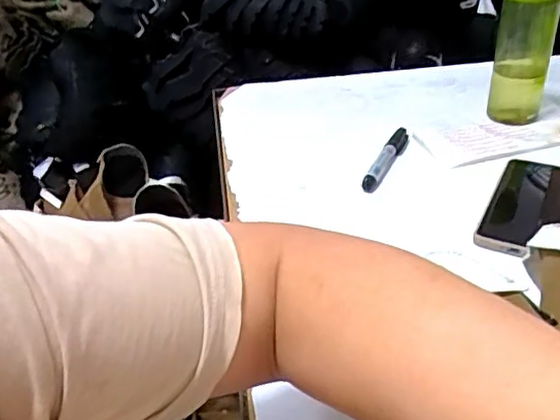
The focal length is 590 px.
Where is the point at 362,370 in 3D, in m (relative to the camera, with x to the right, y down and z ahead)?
(0.034, 0.066, 0.240)

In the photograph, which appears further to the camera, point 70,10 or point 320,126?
point 70,10

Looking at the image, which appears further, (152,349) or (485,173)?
(485,173)

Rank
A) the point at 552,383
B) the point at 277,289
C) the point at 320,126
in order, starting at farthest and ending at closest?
the point at 320,126
the point at 277,289
the point at 552,383

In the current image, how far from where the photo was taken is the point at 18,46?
6.412 feet

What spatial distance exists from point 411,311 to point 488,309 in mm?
31

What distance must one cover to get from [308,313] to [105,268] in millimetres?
89

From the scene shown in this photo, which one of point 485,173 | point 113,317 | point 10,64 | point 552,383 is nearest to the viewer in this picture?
point 552,383

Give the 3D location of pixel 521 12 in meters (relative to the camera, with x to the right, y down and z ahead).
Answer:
(0.299, -0.243, 0.732)

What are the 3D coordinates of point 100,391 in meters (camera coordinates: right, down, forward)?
(-0.070, 0.071, 0.228)

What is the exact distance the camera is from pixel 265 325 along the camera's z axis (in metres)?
0.279

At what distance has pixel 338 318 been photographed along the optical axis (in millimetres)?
255

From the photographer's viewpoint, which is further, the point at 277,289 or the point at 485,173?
the point at 485,173

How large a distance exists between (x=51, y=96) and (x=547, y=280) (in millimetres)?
1652

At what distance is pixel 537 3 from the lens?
0.699m

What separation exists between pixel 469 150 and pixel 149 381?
0.561m

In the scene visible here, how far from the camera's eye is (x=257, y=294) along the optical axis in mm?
275

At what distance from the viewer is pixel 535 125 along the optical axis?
0.767 meters

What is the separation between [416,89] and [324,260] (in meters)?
0.685

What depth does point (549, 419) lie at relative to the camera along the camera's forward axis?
0.192 meters

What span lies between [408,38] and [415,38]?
33mm

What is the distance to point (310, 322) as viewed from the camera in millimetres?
260

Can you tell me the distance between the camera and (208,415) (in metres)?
1.120
